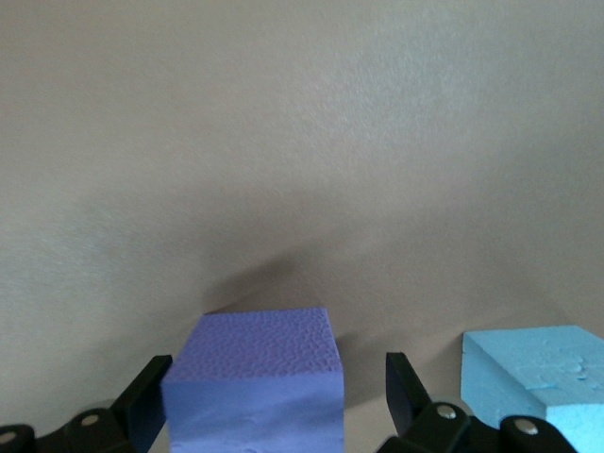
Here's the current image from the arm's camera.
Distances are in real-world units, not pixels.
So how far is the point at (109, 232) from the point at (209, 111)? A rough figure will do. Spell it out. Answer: seven centimetres
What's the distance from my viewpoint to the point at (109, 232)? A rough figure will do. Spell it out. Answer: seventeen centimetres
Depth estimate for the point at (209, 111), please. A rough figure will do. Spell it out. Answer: sixteen centimetres
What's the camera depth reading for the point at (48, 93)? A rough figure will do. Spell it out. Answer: sixteen centimetres
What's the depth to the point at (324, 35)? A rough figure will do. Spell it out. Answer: sixteen centimetres
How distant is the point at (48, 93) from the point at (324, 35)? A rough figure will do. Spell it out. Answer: twelve centimetres
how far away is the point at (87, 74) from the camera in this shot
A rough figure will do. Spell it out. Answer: sixteen centimetres
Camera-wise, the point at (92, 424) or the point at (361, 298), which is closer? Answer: the point at (92, 424)
